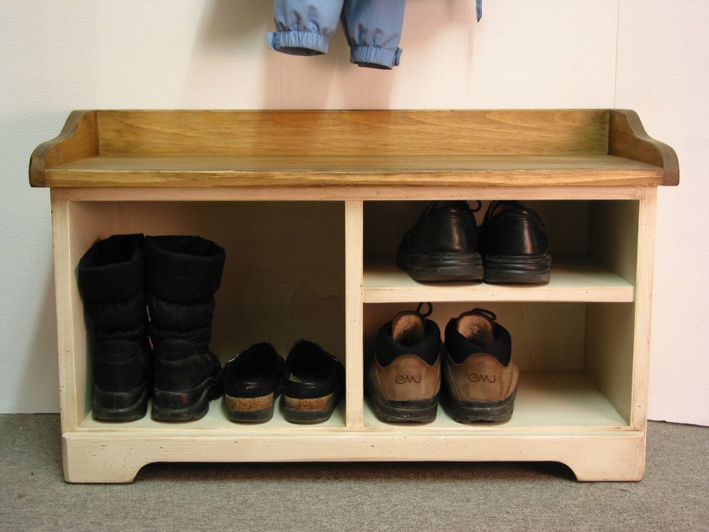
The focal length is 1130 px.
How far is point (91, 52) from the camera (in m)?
1.849
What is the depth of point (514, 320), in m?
1.933
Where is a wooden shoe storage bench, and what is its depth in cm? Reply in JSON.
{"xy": [352, 283], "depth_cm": 161.2}
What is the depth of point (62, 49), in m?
1.845
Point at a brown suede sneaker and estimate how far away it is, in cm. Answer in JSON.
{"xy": [406, 368], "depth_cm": 163.3}
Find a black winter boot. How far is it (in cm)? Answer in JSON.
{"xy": [118, 326], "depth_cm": 164.4}
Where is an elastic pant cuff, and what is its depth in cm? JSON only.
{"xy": [298, 42], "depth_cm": 168.5}
